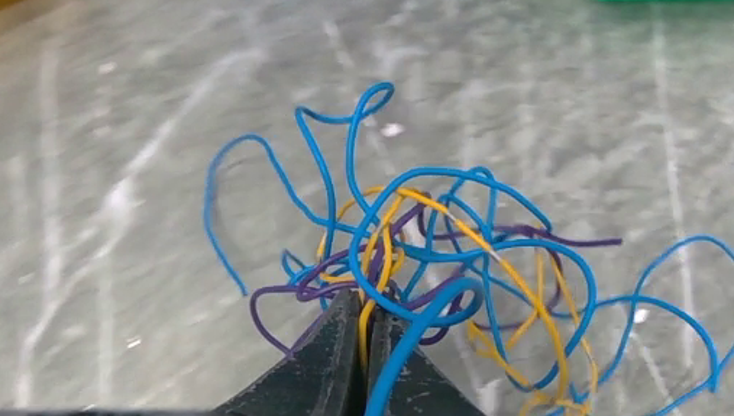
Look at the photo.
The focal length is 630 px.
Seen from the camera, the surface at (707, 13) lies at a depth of 327 millimeters.
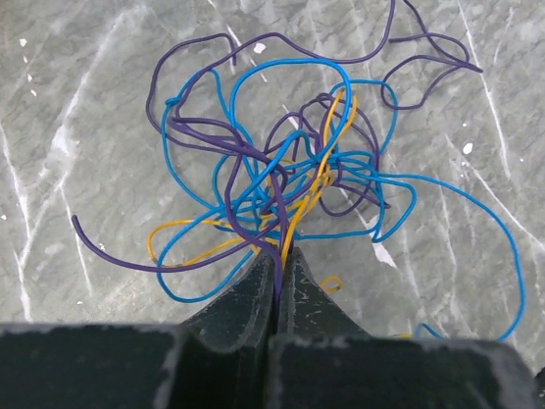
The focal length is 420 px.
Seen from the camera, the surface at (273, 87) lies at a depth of 249 millimeters.
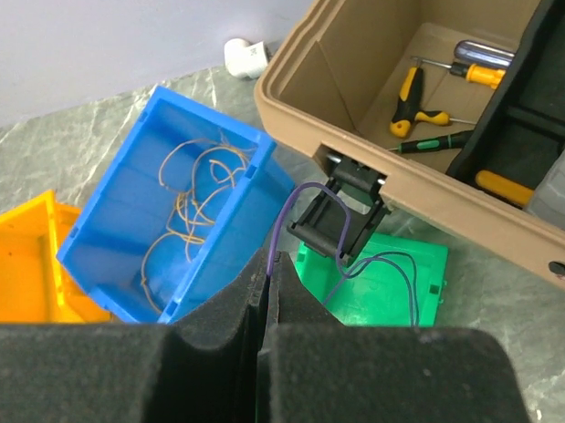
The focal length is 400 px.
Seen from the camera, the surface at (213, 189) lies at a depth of 475 millimeters.
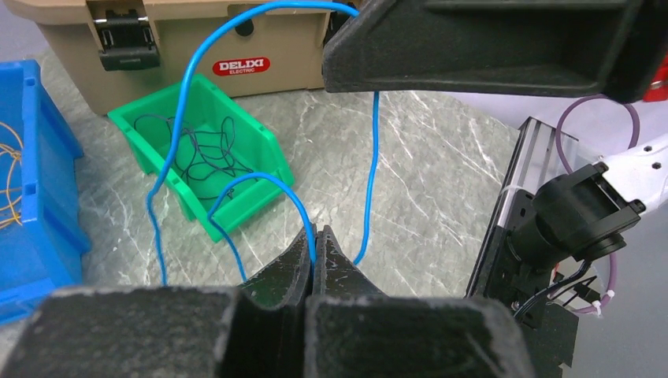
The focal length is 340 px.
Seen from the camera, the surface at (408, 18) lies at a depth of 94 millimeters.
